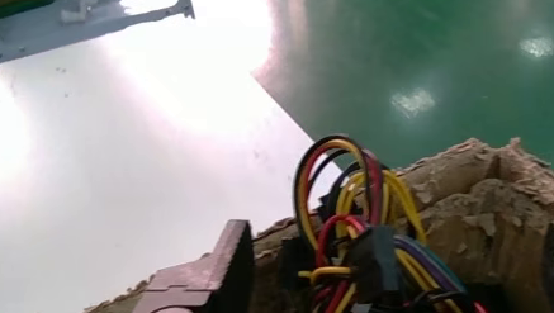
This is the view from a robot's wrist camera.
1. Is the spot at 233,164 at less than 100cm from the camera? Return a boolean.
True
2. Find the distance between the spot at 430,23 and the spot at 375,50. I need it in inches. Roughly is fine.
Roughly 13in.
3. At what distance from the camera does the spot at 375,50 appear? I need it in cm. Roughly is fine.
Roughly 218cm.
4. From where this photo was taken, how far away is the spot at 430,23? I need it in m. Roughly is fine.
Roughly 2.31m.
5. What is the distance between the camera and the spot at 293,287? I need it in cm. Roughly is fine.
Roughly 18cm.
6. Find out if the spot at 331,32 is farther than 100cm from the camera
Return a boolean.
True
